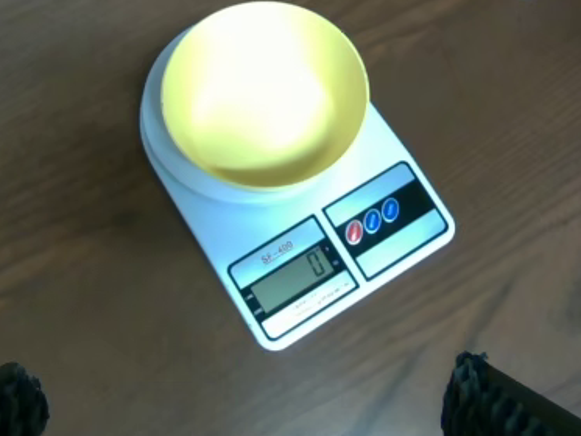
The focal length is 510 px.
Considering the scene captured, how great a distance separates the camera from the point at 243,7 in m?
0.299

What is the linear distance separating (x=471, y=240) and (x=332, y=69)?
152mm

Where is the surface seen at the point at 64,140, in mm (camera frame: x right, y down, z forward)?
(-167, -57, 358)

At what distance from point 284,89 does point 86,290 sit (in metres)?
0.189

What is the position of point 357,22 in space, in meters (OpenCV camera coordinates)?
(0.052, -0.154, 0.402)

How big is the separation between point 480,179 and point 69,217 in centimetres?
29.3

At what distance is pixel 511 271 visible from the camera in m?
0.356

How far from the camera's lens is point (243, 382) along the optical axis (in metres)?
0.323

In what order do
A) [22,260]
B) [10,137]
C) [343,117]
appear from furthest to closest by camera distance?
[10,137] → [22,260] → [343,117]

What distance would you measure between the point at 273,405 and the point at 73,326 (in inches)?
5.52

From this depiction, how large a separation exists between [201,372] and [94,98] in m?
0.216

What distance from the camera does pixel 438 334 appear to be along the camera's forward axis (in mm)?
340

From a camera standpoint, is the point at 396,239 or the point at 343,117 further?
the point at 396,239

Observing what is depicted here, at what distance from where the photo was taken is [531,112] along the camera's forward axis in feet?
1.281

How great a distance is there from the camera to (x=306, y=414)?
32.0 centimetres

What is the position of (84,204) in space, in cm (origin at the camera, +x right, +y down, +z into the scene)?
(-14.6, -0.9, 34.7)

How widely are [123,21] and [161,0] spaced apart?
1.35 inches

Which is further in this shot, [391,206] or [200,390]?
[391,206]

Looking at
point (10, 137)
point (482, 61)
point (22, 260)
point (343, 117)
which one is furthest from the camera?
point (482, 61)

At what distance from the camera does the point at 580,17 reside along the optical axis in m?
0.417

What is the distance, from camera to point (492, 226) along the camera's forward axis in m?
0.364

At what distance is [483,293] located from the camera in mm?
350

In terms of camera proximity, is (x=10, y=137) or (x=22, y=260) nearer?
(x=22, y=260)
